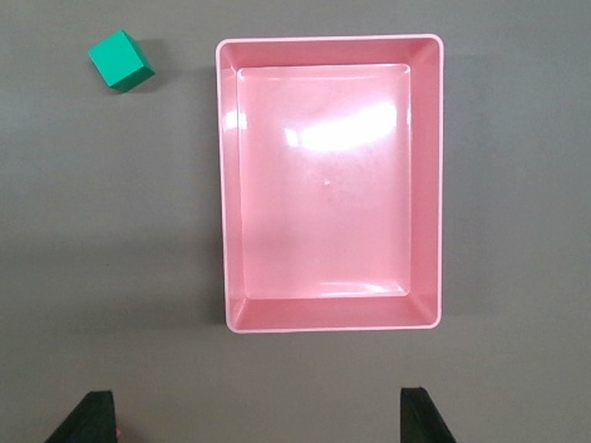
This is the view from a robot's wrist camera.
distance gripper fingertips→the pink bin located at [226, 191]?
0.398 m.
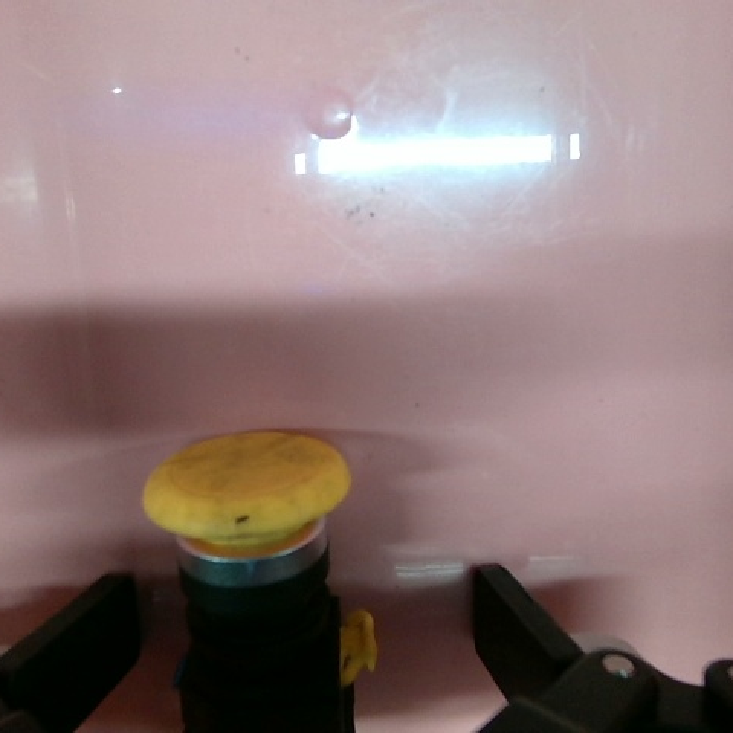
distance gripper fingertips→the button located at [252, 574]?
0.056 m.
